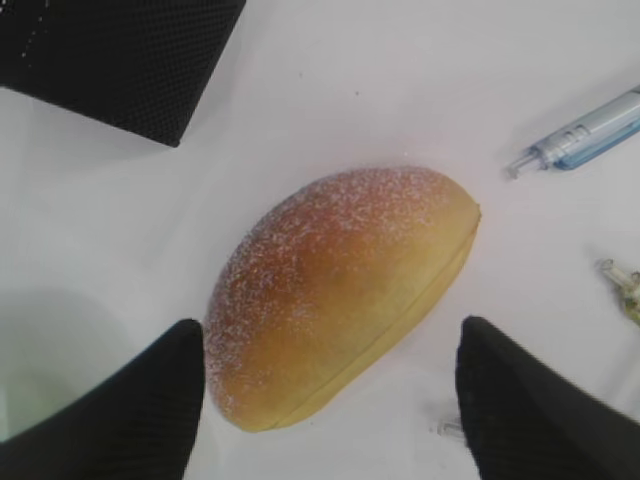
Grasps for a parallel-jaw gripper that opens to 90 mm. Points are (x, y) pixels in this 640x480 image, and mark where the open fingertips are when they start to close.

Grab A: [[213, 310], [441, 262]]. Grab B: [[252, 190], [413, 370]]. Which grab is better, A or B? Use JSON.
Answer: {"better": "B", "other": "finger_hits_object"}

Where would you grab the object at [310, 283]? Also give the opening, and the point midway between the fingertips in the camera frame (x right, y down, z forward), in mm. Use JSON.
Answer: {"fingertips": [[245, 198], [407, 373]], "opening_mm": 83, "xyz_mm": [2, 21, 172]}

